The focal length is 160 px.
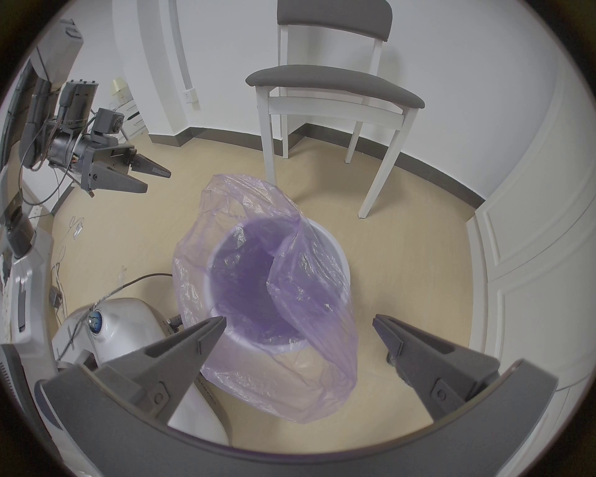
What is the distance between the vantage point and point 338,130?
31.87 inches

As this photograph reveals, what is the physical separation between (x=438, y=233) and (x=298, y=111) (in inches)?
28.78

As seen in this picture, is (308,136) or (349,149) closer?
(349,149)

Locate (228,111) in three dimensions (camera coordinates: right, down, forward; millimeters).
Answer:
(-372, -687, 684)

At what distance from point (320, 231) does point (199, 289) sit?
8.32 inches

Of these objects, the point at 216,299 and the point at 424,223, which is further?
the point at 424,223

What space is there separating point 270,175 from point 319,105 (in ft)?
0.78

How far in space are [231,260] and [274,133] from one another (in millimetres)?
706

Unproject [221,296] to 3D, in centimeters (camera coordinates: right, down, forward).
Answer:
(-12.4, 9.3, 23.9)

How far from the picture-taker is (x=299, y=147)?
85.5 cm

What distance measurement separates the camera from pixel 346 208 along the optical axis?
623mm

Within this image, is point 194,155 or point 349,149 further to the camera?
point 194,155

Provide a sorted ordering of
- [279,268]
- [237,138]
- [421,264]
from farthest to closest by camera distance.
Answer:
1. [237,138]
2. [421,264]
3. [279,268]

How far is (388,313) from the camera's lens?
0.42m

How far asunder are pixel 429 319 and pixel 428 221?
0.43 m

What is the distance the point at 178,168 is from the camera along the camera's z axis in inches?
30.05

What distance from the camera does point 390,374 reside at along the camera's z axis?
12.95 inches

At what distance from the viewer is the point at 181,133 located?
852 mm

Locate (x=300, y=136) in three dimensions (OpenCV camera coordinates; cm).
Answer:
(1.4, -61.6, 86.7)

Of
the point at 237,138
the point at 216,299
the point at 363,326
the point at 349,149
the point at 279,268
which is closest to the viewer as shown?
the point at 279,268

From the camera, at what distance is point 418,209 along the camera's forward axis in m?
0.64

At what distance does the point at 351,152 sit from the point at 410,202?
0.38 metres

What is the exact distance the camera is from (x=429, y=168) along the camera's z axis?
706 millimetres
